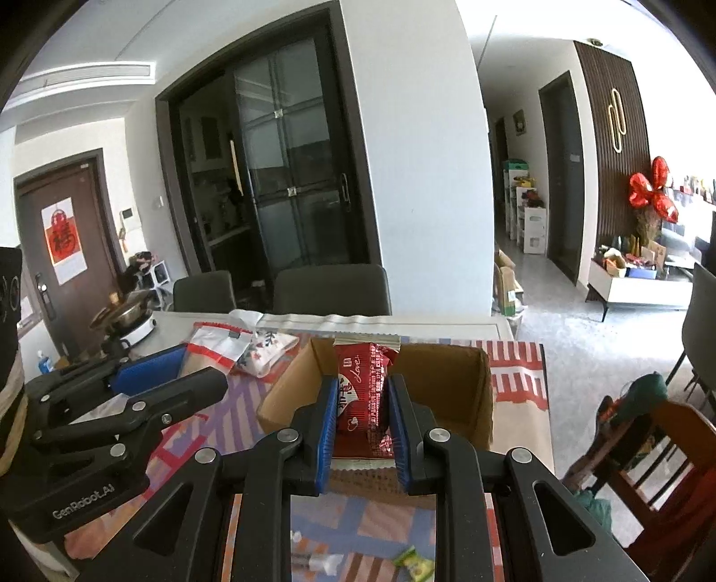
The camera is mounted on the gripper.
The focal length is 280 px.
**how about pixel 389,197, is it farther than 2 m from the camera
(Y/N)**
N

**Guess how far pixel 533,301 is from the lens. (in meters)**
Roughly 2.0 m

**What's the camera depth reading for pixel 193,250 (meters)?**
Roughly 1.9 m

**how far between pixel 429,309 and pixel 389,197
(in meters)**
Roughly 0.6 m

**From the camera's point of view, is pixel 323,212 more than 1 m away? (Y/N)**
Y

